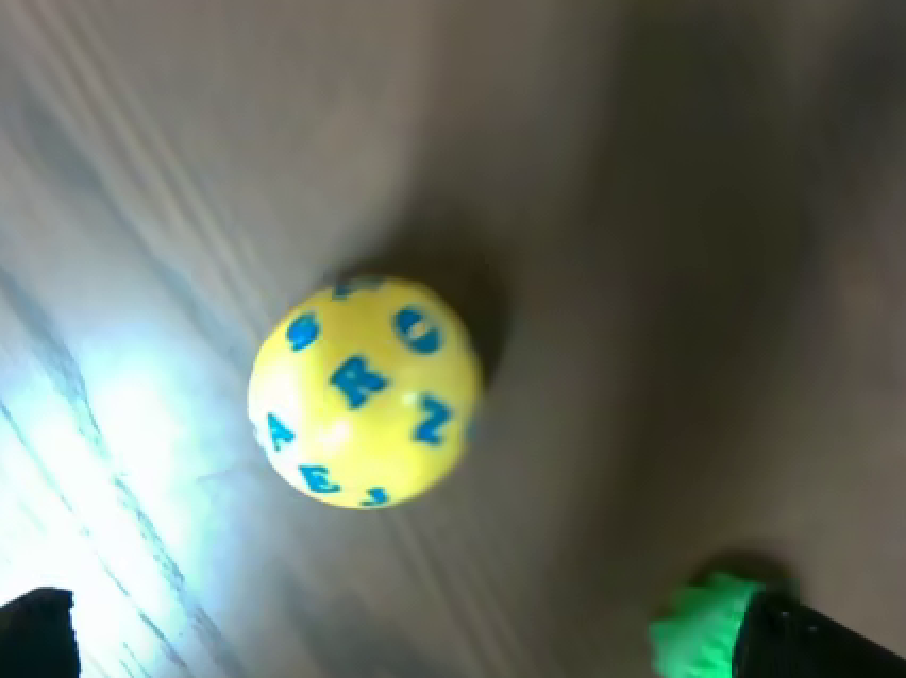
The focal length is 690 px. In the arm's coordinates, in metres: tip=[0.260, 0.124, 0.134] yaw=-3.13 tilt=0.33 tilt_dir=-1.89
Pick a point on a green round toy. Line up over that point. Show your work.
Green round toy: pixel (696, 634)
Spot straight below the gripper: (356, 469)
Gap right in the picture ≈ 0.120 m
Gap up in the picture ≈ -0.072 m
Picture right, in the arm's axes = (cos(yaw), sin(yaw)) = (cos(-3.13), sin(-3.13)) = (-1.000, -0.012)
Picture up, in the arm's axes = (-sin(yaw), cos(yaw)) = (0.012, -1.000)
Move = gap right × picture right + gap up × picture up = 0.120 × (-1.000, -0.012) + (-0.072) × (0.012, -1.000) = (-0.121, 0.071) m
Goal = tip + move = (0.260, 0.124) + (-0.121, 0.071) = (0.139, 0.195) m
Distance to move = √((-0.121)² + 0.071²) = 0.140 m
Already lined up (within 0.02 m)? 0.140 ≥ 0.02, so no
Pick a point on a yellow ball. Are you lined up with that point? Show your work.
Yellow ball: pixel (364, 381)
Spot straight below the gripper: (356, 469)
Gap right in the picture ≈ 0.002 m
Gap up in the picture ≈ 0.022 m
Picture right, in the arm's axes = (cos(yaw), sin(yaw)) = (cos(-3.13), sin(-3.13)) = (-1.000, -0.012)
Picture up, in the arm's axes = (-sin(yaw), cos(yaw)) = (0.012, -1.000)
Move = gap right × picture right + gap up × picture up = 0.002 × (-1.000, -0.012) + 0.022 × (0.012, -1.000) = (-0.002, -0.022) m
Goal = tip + move = (0.260, 0.124) + (-0.002, -0.022) = (0.258, 0.102) m
Distance to move = √((-0.002)² + (-0.022)²) = 0.022 m
Lined up (within 0.02 m)? 0.022 ≥ 0.02, so no
